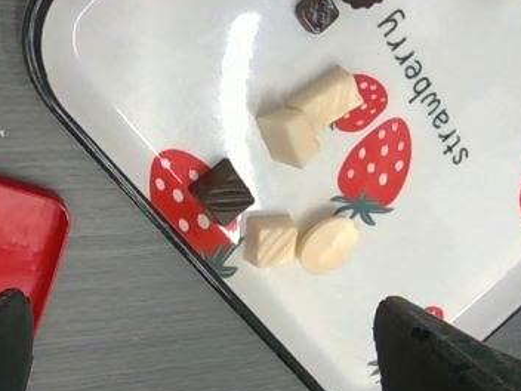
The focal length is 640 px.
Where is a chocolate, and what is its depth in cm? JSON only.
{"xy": [222, 191], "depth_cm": 32.9}
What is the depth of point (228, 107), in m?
0.33
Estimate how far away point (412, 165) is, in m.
0.38
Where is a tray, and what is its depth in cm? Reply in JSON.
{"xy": [170, 43], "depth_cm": 30.5}
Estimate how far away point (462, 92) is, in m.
0.37
